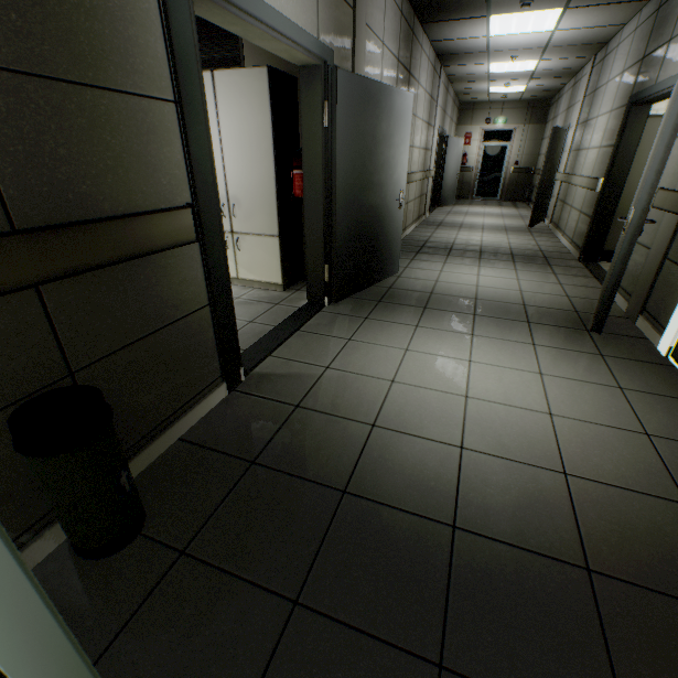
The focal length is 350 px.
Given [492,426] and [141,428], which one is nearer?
[141,428]

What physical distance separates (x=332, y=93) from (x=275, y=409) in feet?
8.57

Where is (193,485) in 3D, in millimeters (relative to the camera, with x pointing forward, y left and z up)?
(1690, 696, -703)

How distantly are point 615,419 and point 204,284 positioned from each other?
2.58 meters

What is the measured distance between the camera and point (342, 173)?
128 inches

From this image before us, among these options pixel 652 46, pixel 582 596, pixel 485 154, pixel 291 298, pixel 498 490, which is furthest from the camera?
pixel 485 154

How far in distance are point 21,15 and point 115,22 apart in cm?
35

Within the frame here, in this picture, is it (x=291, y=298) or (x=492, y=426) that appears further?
(x=291, y=298)

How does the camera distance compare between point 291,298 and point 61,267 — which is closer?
point 61,267

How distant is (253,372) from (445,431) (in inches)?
55.0

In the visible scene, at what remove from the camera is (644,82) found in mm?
4314

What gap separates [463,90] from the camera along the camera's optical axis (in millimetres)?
10708

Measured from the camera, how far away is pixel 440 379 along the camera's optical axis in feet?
8.27

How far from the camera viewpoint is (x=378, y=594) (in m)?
1.27

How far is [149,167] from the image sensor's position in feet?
5.07

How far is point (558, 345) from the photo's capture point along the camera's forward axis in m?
3.00

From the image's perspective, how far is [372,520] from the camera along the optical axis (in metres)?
1.53

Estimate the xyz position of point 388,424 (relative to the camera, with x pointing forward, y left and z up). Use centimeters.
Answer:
(208, -29, -51)

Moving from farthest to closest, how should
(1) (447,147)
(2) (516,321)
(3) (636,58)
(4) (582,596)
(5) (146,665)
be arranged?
(1) (447,147) → (3) (636,58) → (2) (516,321) → (4) (582,596) → (5) (146,665)

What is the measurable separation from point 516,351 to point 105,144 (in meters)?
2.95

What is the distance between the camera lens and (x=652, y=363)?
2754 mm

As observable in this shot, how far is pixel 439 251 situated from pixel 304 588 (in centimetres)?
565

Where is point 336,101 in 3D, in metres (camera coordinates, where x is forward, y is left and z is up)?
(2.94, 0.02, 1.97)
